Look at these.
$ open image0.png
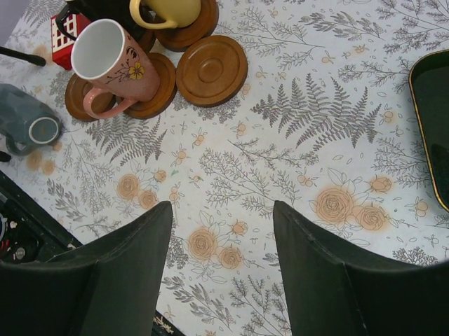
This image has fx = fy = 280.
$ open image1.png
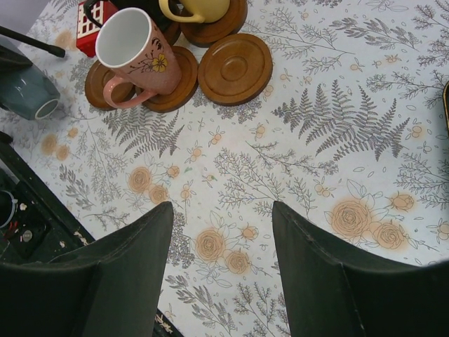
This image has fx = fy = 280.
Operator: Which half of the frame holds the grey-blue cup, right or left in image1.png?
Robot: Left.
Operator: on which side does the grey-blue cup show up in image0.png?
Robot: Left.
